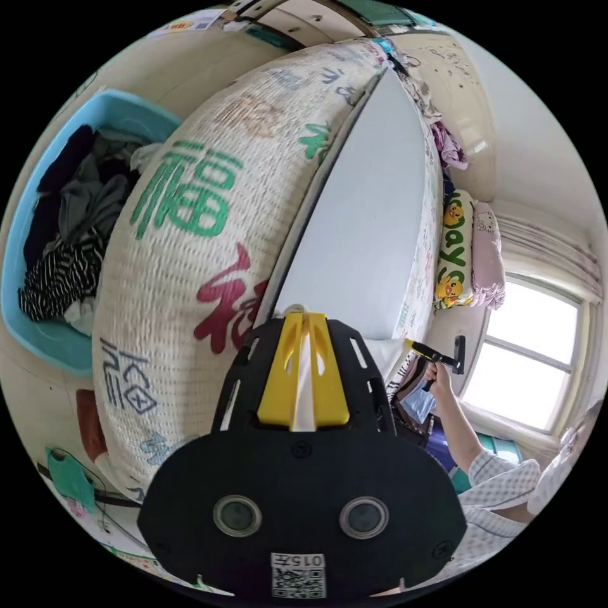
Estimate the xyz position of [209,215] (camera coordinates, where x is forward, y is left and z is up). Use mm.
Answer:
(136, 89, 88)

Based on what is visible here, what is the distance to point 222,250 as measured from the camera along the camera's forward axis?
0.154m

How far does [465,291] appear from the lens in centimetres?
96.1

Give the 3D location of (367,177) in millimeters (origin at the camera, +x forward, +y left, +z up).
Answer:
(249, -107, 233)

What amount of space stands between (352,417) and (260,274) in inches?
6.52

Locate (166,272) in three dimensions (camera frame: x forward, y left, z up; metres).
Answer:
(0.122, 0.119, 0.033)

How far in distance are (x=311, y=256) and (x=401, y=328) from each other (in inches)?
22.85

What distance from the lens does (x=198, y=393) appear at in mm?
160

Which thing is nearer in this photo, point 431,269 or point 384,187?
point 384,187

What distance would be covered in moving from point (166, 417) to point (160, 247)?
0.170 m

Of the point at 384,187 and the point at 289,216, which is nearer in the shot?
the point at 289,216

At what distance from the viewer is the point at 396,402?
0.914 m

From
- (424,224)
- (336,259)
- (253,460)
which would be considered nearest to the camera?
(253,460)

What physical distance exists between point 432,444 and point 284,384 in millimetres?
1519

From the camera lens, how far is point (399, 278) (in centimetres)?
45.0

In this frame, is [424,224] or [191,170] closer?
[191,170]

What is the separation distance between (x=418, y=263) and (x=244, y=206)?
2.325 ft

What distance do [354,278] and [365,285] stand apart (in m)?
0.046

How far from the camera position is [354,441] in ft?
0.156

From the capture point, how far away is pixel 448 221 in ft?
3.405

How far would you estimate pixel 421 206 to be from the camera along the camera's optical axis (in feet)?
1.758

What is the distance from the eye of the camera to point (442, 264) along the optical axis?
1.077m

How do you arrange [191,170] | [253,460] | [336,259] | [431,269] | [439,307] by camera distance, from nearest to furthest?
[253,460], [191,170], [336,259], [431,269], [439,307]
